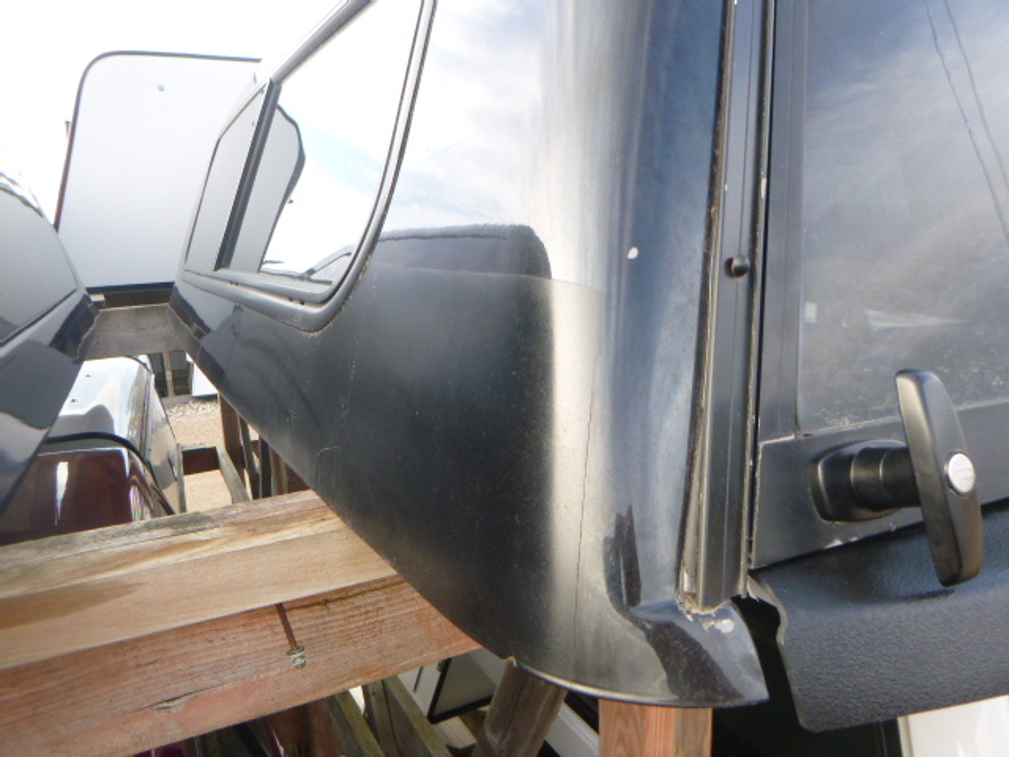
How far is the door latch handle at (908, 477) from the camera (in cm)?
38.7
